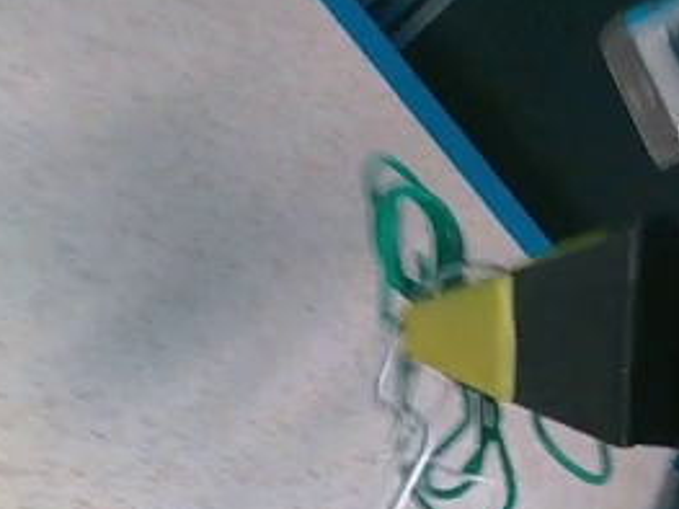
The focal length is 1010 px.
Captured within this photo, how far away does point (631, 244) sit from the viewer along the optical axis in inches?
10.62

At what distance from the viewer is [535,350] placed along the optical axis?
27.2cm

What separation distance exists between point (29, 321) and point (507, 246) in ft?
1.140

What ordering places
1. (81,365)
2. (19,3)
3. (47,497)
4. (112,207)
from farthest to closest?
(19,3)
(112,207)
(81,365)
(47,497)

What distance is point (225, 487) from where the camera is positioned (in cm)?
40.0

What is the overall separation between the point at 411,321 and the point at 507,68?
0.412m

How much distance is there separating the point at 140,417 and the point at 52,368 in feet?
0.131

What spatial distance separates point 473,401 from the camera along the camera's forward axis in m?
0.530

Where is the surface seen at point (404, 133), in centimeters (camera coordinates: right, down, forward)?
(3.9, -7.4, 63.4)

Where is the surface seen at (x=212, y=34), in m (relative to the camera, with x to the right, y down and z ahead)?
(-0.070, -0.120, 0.556)

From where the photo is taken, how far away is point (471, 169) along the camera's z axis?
2.220 ft

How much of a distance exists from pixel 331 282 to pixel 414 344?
0.220 meters

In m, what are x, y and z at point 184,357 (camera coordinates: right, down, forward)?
(-0.066, 0.044, 0.422)

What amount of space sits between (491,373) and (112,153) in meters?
0.247

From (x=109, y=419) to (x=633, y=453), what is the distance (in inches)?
14.19

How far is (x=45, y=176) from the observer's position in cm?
42.3

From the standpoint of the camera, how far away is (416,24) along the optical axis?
690 mm

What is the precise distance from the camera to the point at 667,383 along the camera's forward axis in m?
0.271

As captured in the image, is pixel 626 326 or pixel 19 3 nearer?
pixel 626 326

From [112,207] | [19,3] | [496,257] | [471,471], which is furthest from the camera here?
[496,257]

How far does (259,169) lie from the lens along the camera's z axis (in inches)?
20.56

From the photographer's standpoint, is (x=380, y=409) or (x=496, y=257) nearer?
(x=380, y=409)

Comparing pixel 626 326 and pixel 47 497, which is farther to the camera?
pixel 47 497
